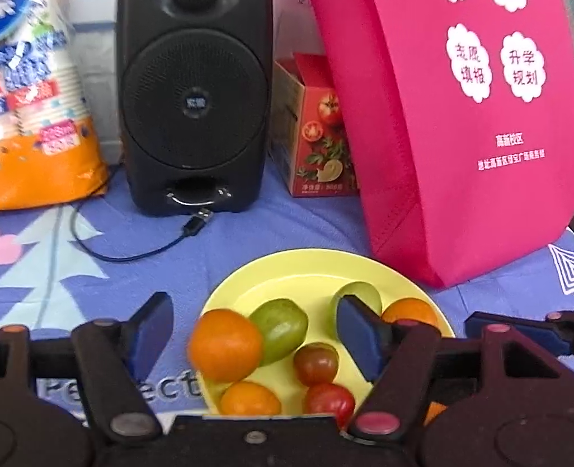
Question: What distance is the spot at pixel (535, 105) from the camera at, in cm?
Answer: 37.2 centimeters.

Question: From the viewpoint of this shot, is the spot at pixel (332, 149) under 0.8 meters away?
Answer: Yes.

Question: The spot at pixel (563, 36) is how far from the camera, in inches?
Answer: 14.4 inches.

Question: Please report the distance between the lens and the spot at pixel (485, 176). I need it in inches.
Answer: 13.4 inches.

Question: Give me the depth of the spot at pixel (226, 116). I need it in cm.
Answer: 32.7 centimeters.

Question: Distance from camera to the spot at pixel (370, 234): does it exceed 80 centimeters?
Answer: No.

